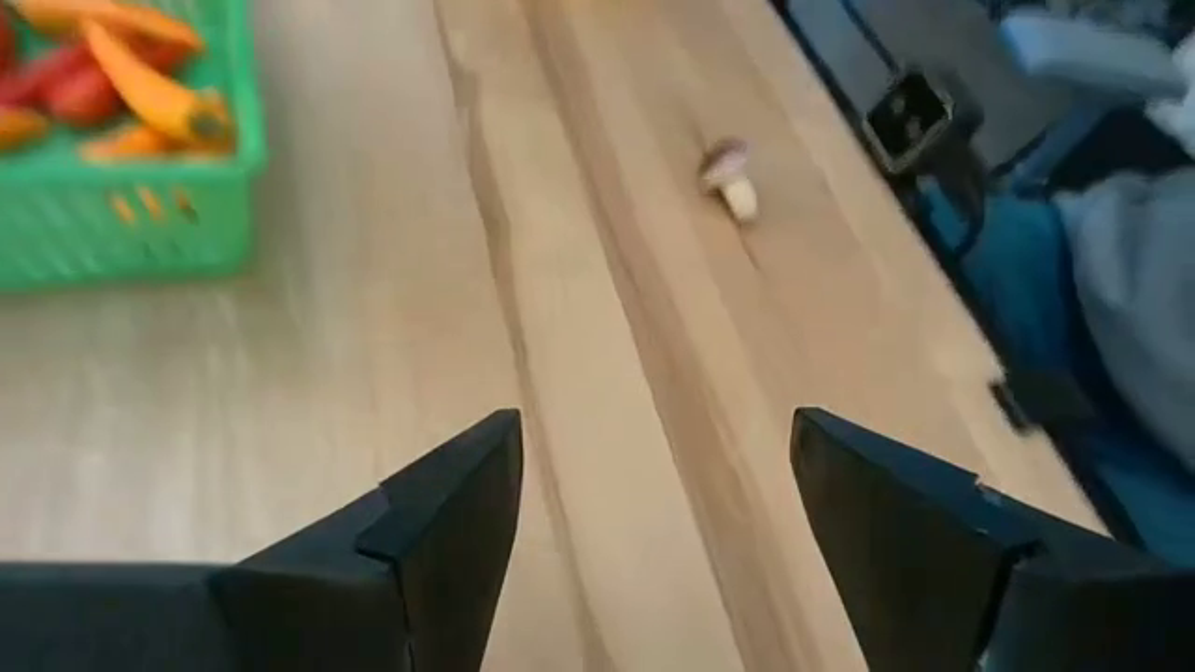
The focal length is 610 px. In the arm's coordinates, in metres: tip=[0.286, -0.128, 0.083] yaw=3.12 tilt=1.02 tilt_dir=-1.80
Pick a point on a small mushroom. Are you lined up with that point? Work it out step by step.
Small mushroom: pixel (723, 167)
Where the gripper would land if it went straight down: (544, 576)
Offset right in the picture ≈ 0.064 m
Offset up in the picture ≈ 0.174 m
Picture right, in the arm's axes = (cos(yaw), sin(yaw)) = (cos(3.12), sin(3.12)) = (-1.000, 0.022)
Picture up, in the arm's axes = (-sin(yaw), cos(yaw)) = (-0.022, -1.000)
Move = offset right × picture right + offset up × picture up = 0.064 × (-1.000, 0.022) + 0.174 × (-0.022, -1.000) = (-0.068, -0.173) m
Goal = tip + move = (0.286, -0.128) + (-0.068, -0.173) = (0.218, -0.301) m
Length of the move = √((-0.068)² + (-0.173)²) = 0.186 m
Lined up (within 0.02 m)? 0.186 ≥ 0.02, so no
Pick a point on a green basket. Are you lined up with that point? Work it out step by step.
Green basket: pixel (146, 217)
Where the gripper would land if it went straight down: (544, 576)
Offset right in the picture ≈ -0.122 m
Offset up in the picture ≈ 0.070 m
Picture right, in the arm's axes = (cos(yaw), sin(yaw)) = (cos(3.12), sin(3.12)) = (-1.000, 0.022)
Picture up, in the arm's axes = (-sin(yaw), cos(yaw)) = (-0.022, -1.000)
Move = offset right × picture right + offset up × picture up = -0.122 × (-1.000, 0.022) + 0.070 × (-0.022, -1.000) = (0.120, -0.073) m
Goal = tip + move = (0.286, -0.128) + (0.120, -0.073) = (0.406, -0.201) m
Length of the move = √(0.120² + (-0.073)²) = 0.140 m
Lined up (within 0.02 m)? 0.140 ≥ 0.02, so no
